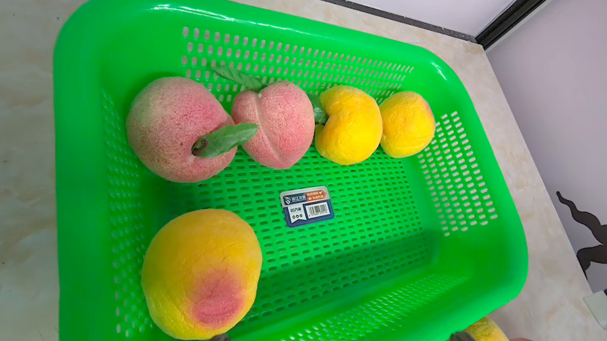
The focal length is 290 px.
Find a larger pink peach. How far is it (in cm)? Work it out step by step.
Position in the image: (177, 113)
Edges: (143, 162), (216, 100)
Span in pixels = sqrt((216 - 143)^2 + (162 - 100)^2) = 96 px
True span: about 6.3 cm
Depth = focal length * true span / span in pixels = 290 * 6.3 / 96 = 19.0 cm
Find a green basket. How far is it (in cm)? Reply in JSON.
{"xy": [379, 278], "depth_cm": 31.5}
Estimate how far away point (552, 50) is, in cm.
62.4
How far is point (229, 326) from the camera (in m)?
0.182
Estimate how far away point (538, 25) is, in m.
0.638
